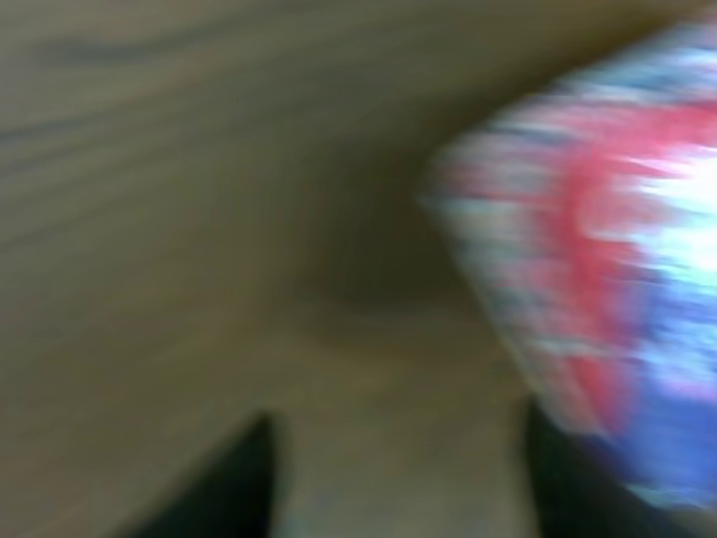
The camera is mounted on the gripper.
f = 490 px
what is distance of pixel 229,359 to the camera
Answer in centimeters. approx. 19.8 cm
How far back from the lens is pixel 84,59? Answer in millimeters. approx. 243 mm
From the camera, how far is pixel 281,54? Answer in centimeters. approx. 23.2 cm
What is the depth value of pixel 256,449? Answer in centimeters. approx. 8.6 cm
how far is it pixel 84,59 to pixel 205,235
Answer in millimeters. approx. 116 mm
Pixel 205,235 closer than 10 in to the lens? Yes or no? yes
